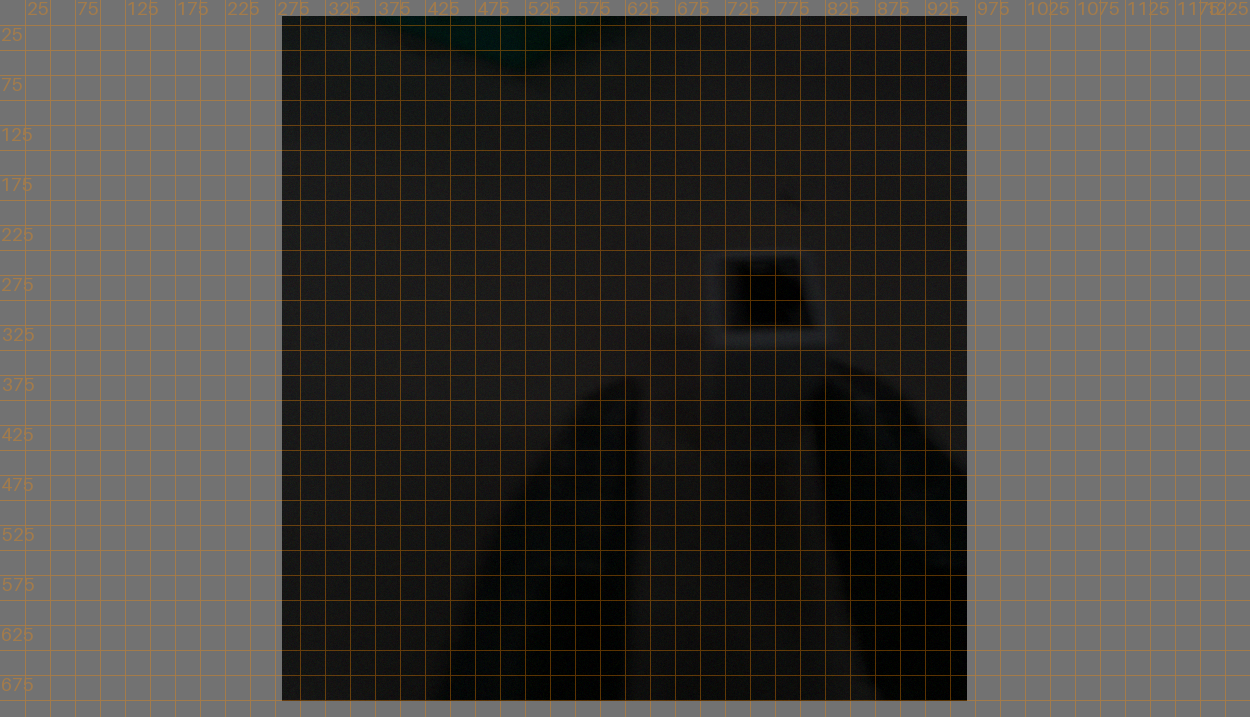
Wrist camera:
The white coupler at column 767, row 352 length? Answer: 3.7 centimetres end to end.
